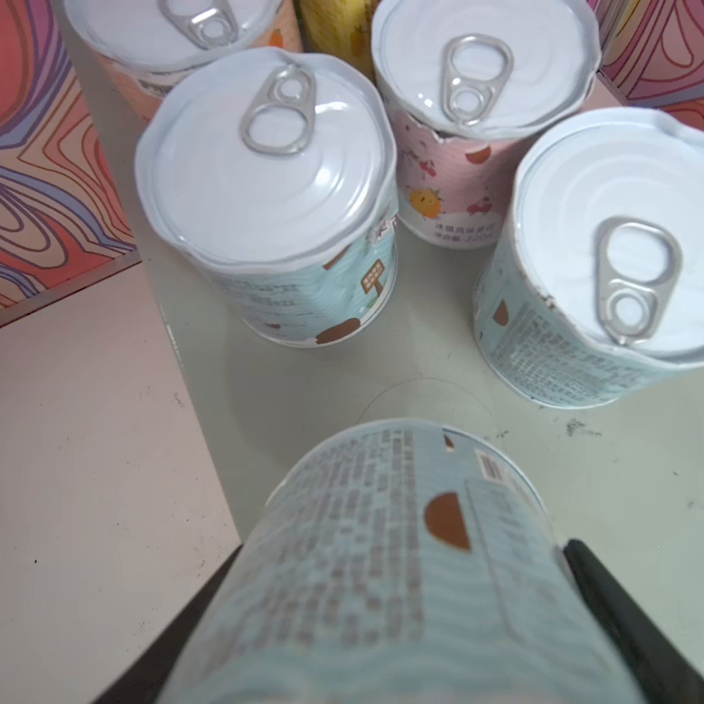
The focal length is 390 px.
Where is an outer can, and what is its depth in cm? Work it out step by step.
Position in the image: (650, 177)
Opposite edges: (570, 118), (665, 378)
Size in the image = √((665 − 570)² + (378 − 118)²) = 277 px
Physical size ≈ 7.5 cm
Depth = focal length × physical size ÷ size in the image = 390 × 7.5 ÷ 277 = 10.6 cm
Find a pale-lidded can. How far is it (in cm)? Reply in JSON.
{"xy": [267, 142], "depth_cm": 11.9}
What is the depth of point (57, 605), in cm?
44.0
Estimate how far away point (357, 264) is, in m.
0.129
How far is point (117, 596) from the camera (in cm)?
44.2
